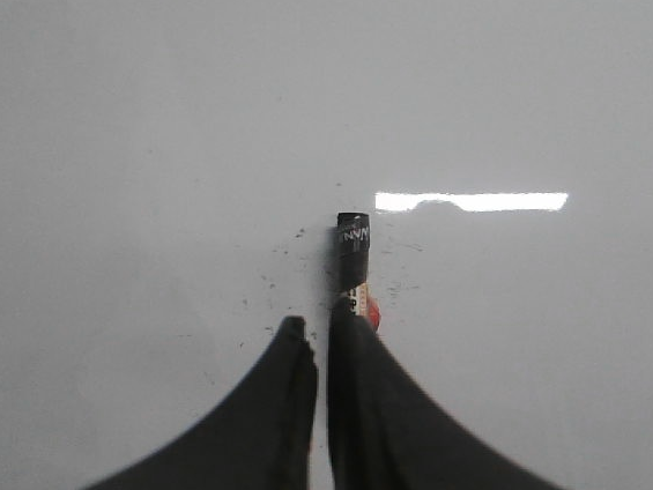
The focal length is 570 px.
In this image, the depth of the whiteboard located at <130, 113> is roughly 0.372 m.
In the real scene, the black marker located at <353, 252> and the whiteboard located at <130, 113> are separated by 0.173 m, point to point.
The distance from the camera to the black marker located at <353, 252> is 0.350 m.
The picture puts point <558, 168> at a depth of 0.372 m.
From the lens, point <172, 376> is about 0.381 m away.
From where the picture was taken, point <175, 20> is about 0.368 m away.
